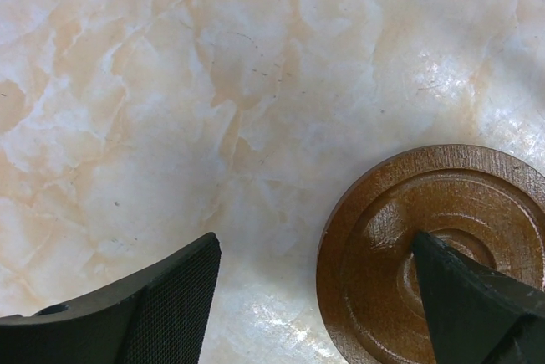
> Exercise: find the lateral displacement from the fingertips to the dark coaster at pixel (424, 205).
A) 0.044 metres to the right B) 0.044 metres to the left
A)
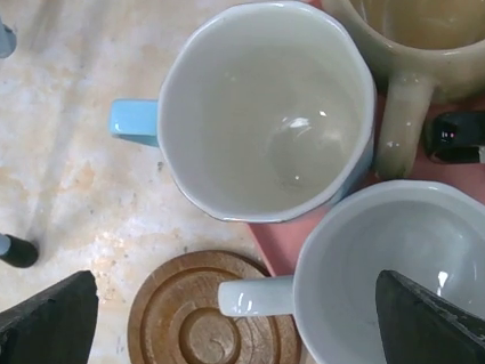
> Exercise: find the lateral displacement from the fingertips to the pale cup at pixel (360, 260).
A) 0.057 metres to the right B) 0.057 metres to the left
A)
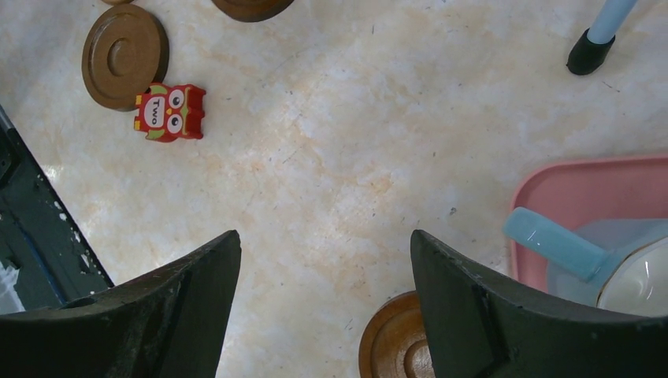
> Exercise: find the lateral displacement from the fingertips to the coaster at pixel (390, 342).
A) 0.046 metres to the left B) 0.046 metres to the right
B)
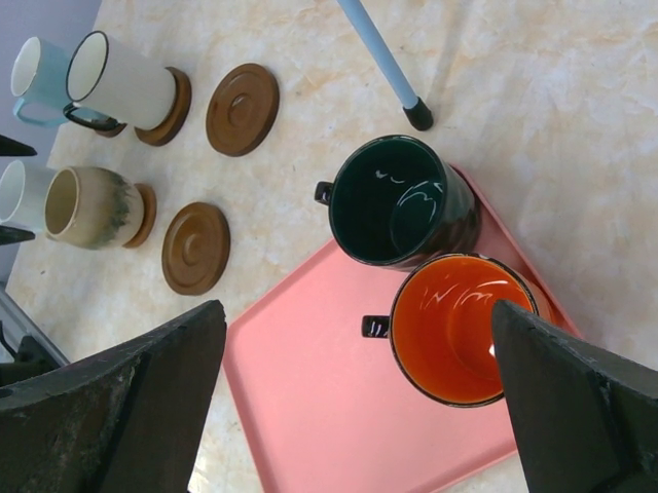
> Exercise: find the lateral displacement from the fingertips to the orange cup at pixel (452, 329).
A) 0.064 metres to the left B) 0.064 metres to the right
B)
